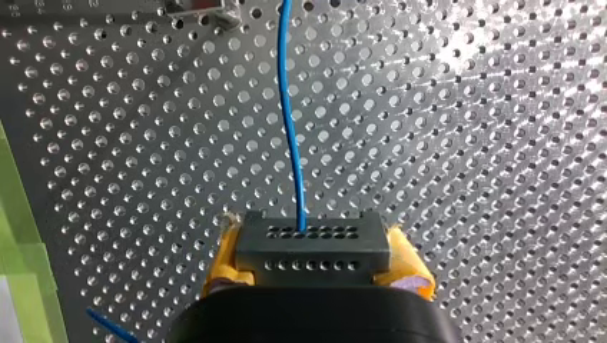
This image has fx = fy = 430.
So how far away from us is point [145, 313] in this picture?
15.6 inches
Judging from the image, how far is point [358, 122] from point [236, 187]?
4.6 inches
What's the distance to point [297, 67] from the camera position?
13.4 inches
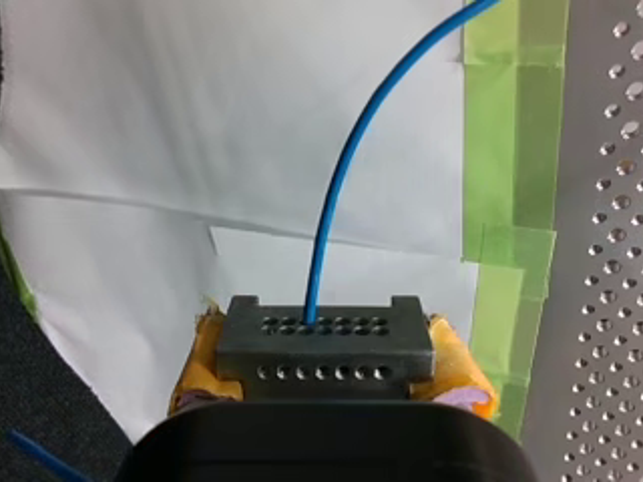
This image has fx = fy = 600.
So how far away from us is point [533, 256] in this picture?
14.3 inches
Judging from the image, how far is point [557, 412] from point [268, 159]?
10.1 inches
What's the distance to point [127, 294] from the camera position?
19.7 inches
